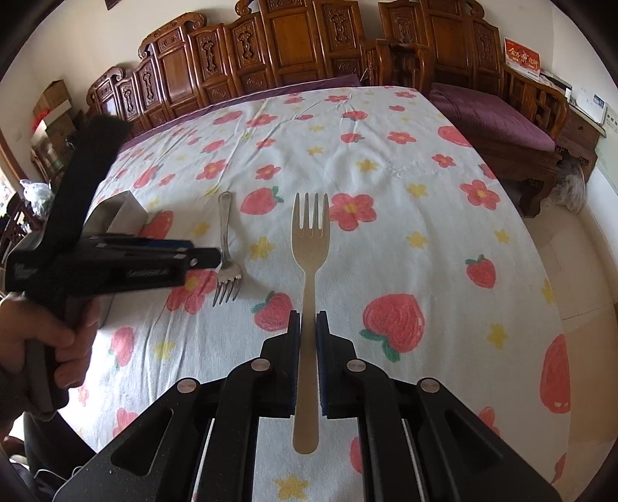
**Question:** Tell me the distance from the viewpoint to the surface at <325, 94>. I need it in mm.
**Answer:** Approximately 478 millimeters

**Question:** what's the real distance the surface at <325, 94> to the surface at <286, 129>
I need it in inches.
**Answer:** Approximately 8.3 inches

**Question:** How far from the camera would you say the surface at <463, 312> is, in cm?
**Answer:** Approximately 16.1 centimeters

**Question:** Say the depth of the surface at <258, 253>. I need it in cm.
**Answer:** Approximately 23.0 centimeters

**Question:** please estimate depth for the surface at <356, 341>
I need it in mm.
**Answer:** Approximately 168 millimeters

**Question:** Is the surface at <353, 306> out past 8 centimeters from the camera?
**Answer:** Yes

